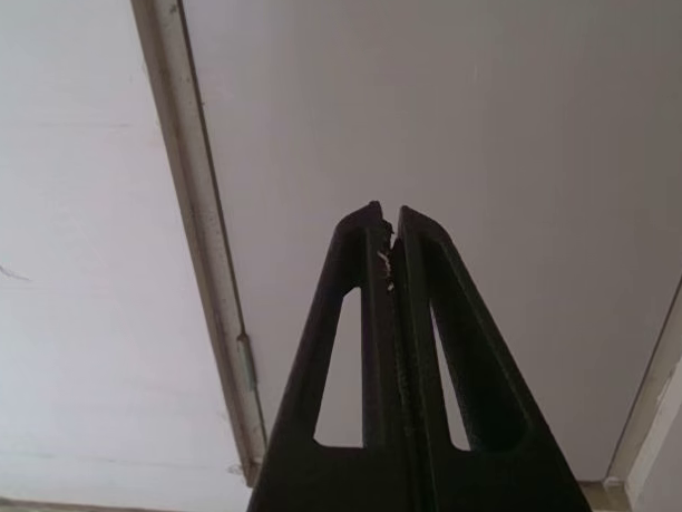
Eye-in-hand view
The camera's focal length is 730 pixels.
What distance is the spot at column 58, row 433 from the camera at? Tell me briefly.
=> It's about 104.9 cm away.
Say the depth of the spot at column 537, row 329. Tell me briefly.
=> Close to 86.8 cm.
Find the depth of the spot at column 262, row 310. Tell me briefly.
=> Somewhere near 89.0 cm.
So how far away from us is the spot at column 183, row 347 in this picture? Tell me briefly.
=> Its depth is about 90.1 cm.
Does the gap between the lens and the spot at column 551, row 287 exceed 200 cm? Answer yes or no.
=> no
How far from the camera would you say the spot at column 172, row 216 is? Tell me briefly.
=> Its depth is about 76.3 cm.
How far is the spot at column 515, row 158 from me, looking through this camera? Tell me briefly.
=> The camera is 71.5 cm from the spot at column 515, row 158.
Based on this photo, what's the distance between the spot at column 537, row 329 and the spot at column 58, row 433? Tell me briefly.
=> Roughly 69.3 cm in a straight line.
